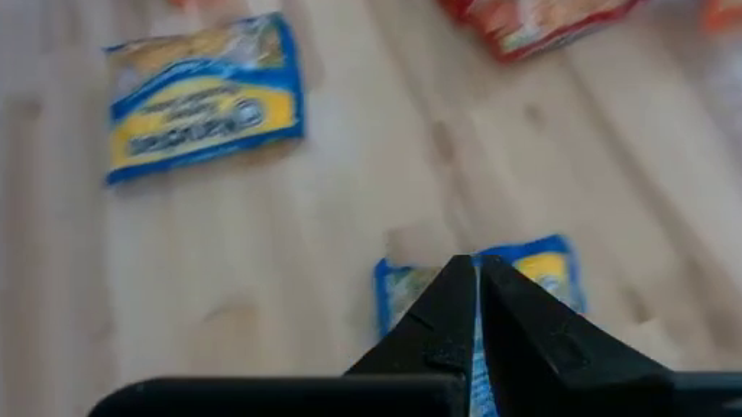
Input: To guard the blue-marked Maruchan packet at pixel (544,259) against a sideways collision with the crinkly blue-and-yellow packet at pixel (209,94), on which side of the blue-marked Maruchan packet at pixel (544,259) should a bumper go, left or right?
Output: Left.
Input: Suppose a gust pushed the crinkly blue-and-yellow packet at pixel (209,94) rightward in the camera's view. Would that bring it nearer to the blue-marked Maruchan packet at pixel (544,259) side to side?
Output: Yes.
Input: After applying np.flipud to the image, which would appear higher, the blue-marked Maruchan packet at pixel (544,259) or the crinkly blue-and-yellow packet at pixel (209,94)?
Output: The blue-marked Maruchan packet.
